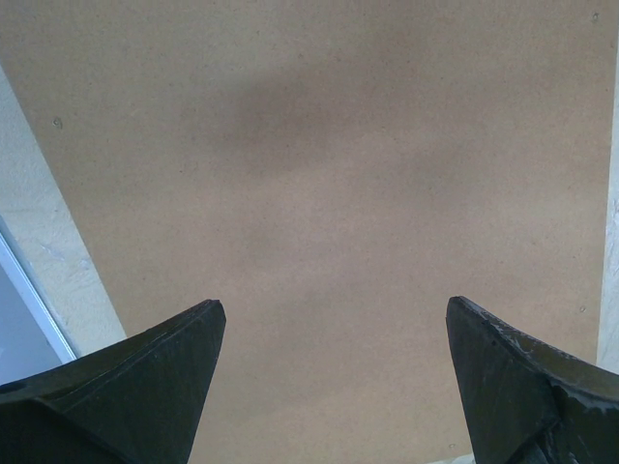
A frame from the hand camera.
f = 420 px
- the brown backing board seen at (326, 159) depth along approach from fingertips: 104 mm
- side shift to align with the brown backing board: Left by 9 mm
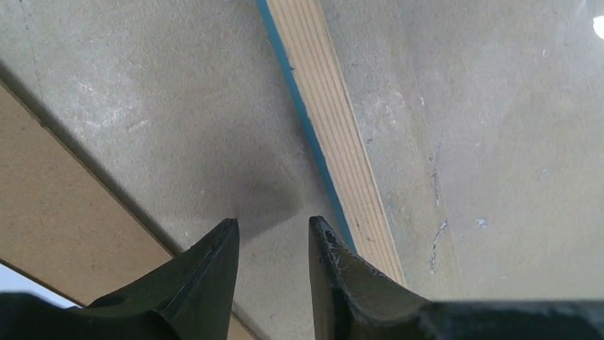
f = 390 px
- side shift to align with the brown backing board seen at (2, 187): Left by 90 mm
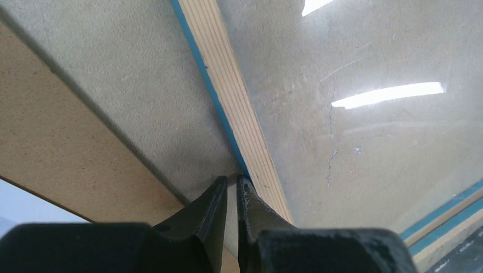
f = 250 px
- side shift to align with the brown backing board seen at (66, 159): Left by 75 mm
